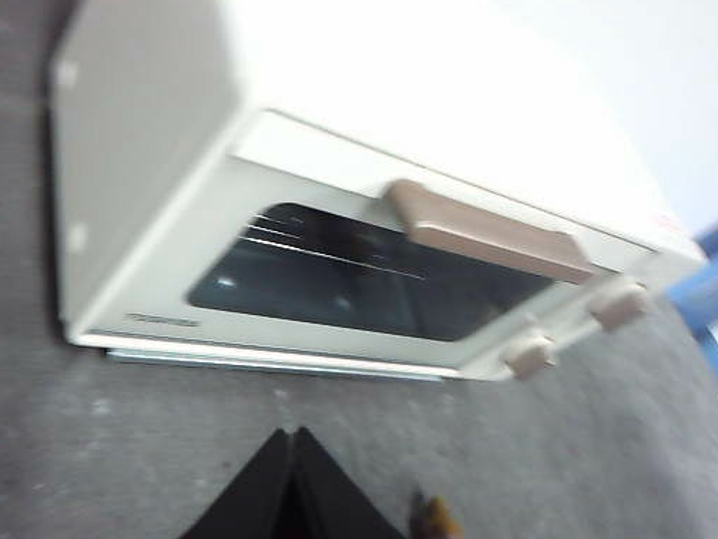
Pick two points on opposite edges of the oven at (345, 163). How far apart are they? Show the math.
Actual span ≈ 37.4 cm
Edge pixels: (53, 163), (640, 163)
Span in the image = 640 − 53 = 587 px
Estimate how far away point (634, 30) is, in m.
0.972
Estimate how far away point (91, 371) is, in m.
0.358
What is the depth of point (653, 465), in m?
0.672
